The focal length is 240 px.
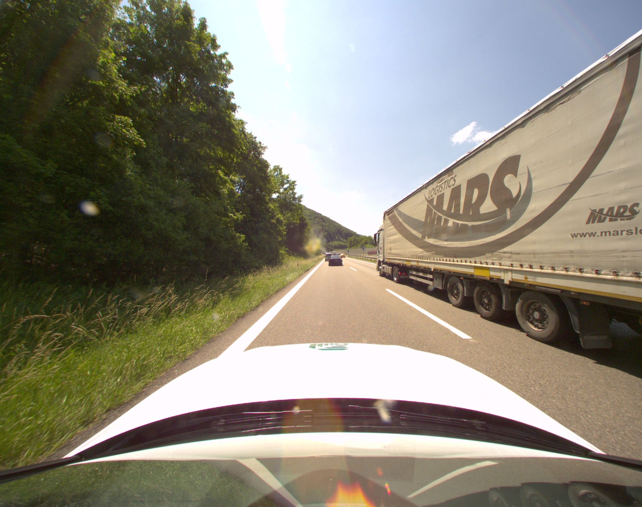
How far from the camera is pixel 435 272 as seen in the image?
8068 mm

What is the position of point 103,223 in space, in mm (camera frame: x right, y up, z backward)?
(-6159, 774, -6671)

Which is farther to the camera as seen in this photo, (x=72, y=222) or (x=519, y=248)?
(x=72, y=222)

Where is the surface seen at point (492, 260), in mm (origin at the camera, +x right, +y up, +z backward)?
(3540, -174, -5106)

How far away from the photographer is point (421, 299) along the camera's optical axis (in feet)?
26.3

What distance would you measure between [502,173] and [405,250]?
617 centimetres

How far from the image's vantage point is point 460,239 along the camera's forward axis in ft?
20.7

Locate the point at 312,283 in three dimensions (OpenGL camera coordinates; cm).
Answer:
(-68, -168, -1308)

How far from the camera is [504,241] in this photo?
4.72 meters

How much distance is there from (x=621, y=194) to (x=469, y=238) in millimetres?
3093

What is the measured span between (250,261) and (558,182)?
630 inches

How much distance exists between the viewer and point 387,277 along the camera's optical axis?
15485 millimetres

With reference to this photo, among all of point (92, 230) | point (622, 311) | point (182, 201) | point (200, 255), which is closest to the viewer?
point (622, 311)

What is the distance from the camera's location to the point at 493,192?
505cm

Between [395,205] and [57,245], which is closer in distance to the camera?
[57,245]

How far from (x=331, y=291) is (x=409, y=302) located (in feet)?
11.2

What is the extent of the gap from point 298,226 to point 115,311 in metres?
69.0

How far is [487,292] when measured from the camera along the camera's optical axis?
213 inches

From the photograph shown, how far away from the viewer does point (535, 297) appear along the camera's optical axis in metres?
4.43

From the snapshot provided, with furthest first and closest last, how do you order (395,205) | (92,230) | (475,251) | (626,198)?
(395,205)
(92,230)
(475,251)
(626,198)

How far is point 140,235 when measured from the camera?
7913 mm

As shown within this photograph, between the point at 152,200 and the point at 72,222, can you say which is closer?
the point at 72,222

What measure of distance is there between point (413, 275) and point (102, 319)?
9735 mm
